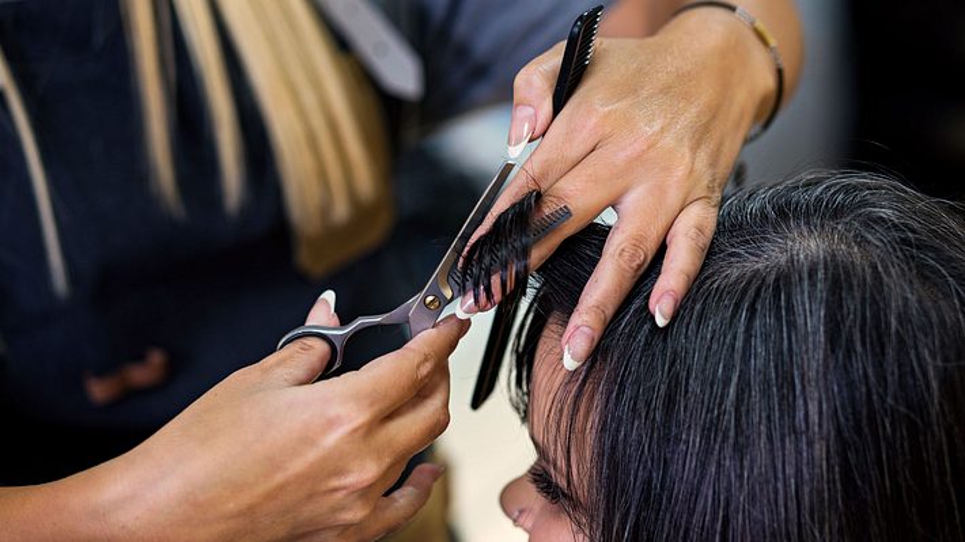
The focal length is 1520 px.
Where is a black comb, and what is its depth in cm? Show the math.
Location: (549, 220)
Edges: (481, 405), (593, 8)
Size in the image = √((593 - 481)² + (405 - 8)²) = 412 px
Physical size ≈ 17.4 cm
Distance from the camera = focal length · physical size / size in the image = 1520 · 17.4 / 412 = 64.2 cm
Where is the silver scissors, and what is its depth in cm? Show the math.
Location: (420, 302)
Edges: (328, 370), (515, 163)
Size in the image = √((515 - 328)² + (370 - 163)²) = 279 px
Physical size ≈ 11.6 cm
Distance from the camera = focal length · physical size / size in the image = 1520 · 11.6 / 279 = 63.2 cm
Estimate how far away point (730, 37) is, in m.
0.718
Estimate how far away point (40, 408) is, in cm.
84.5
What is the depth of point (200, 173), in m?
0.858
